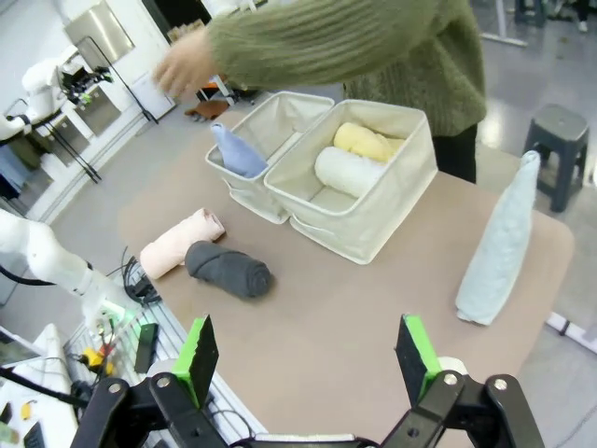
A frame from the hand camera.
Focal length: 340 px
Out of the point at (x=166, y=276) and the point at (x=544, y=235), the one further from the camera is the point at (x=166, y=276).
Between the point at (x=76, y=18) and the point at (x=240, y=381), the distance is 176.0 inches.
The point at (x=76, y=18) lies at roughly 111.5 inches from the camera.
In this image, the depth of the point at (x=317, y=110) is roughly 31.0 inches.
